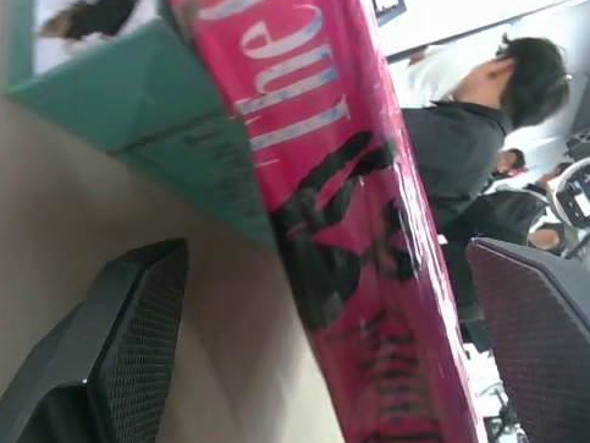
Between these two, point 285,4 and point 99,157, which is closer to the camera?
point 285,4

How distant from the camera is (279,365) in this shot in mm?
178

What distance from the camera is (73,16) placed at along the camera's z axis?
8.7 cm

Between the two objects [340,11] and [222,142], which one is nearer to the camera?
[340,11]

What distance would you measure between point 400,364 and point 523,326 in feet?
0.072

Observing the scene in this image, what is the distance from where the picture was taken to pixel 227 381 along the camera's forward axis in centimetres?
13.6

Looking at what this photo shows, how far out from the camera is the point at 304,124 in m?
0.074

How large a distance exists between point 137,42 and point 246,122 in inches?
0.92

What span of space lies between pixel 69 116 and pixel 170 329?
47 mm

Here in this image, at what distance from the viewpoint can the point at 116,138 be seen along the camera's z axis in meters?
0.104

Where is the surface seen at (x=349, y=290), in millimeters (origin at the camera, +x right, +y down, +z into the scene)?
(9, 11, 80)

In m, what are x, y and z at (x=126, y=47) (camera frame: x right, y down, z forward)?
(-0.028, -0.029, 0.080)

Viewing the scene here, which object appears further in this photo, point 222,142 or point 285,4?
point 222,142

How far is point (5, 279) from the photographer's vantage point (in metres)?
0.077

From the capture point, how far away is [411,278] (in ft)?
0.259

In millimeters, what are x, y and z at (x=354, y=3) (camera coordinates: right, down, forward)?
(9, -33, 73)

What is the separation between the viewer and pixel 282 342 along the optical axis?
18.9 centimetres

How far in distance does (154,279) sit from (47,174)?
3.2 centimetres

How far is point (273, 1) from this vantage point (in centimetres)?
7.1

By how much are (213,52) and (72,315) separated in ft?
0.151

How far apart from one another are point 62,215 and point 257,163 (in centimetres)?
4.3
